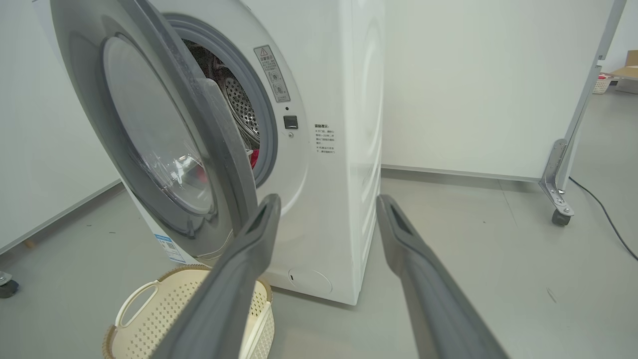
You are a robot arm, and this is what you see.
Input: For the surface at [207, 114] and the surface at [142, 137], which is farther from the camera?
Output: surface at [142, 137]
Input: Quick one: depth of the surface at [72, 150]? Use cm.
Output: 92.1
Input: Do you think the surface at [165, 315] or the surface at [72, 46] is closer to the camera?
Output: surface at [72, 46]
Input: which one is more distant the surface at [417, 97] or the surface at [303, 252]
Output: surface at [417, 97]
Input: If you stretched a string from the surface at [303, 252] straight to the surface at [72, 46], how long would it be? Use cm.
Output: 51.9
